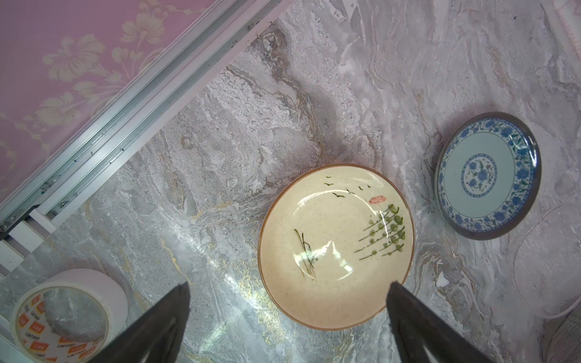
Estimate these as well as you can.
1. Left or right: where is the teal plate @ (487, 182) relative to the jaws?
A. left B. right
B
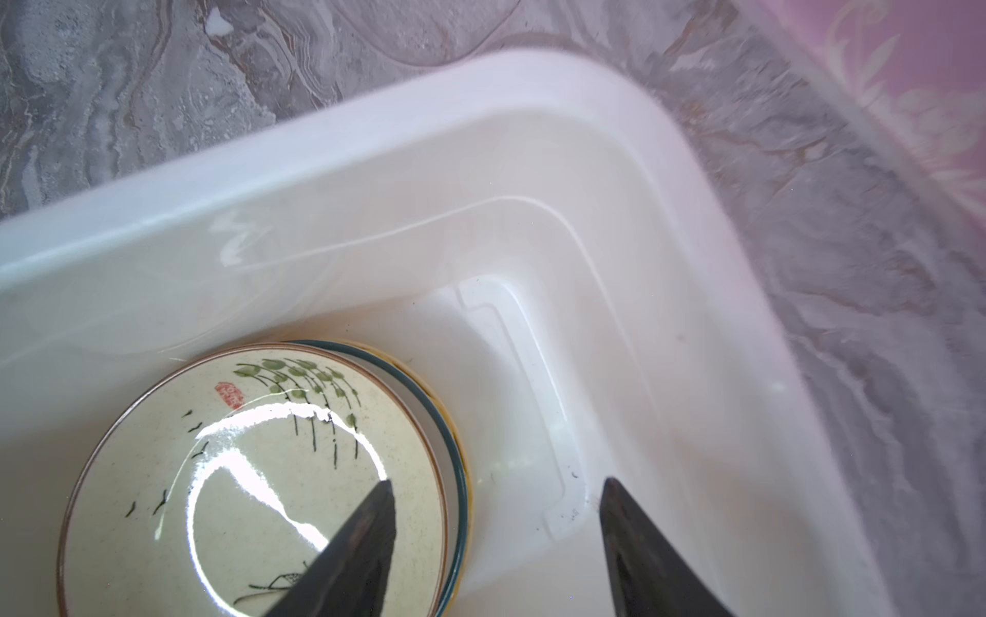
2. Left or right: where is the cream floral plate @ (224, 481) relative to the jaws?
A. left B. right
A
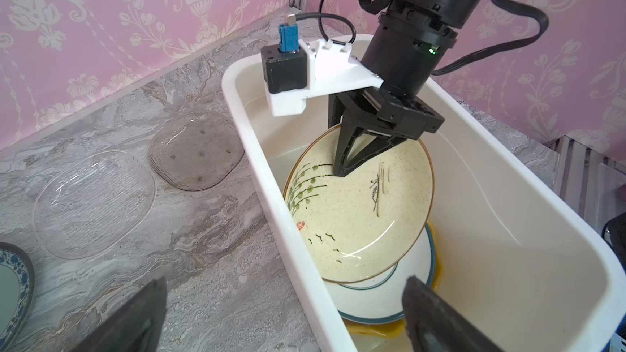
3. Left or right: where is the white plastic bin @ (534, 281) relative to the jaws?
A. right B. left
A
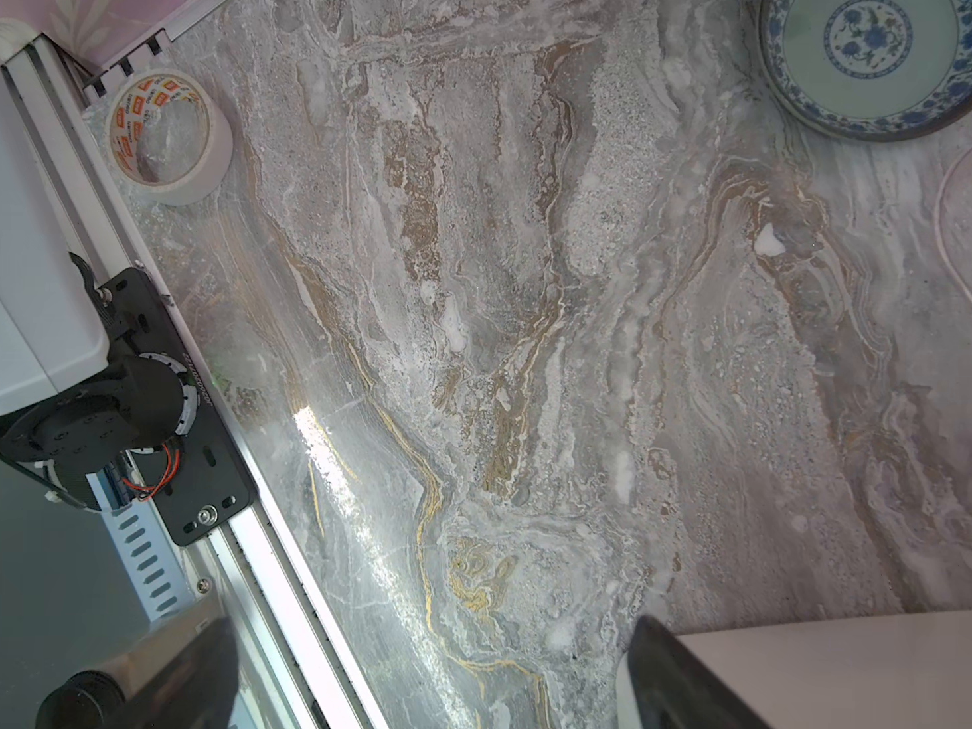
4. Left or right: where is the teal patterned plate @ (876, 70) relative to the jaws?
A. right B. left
A
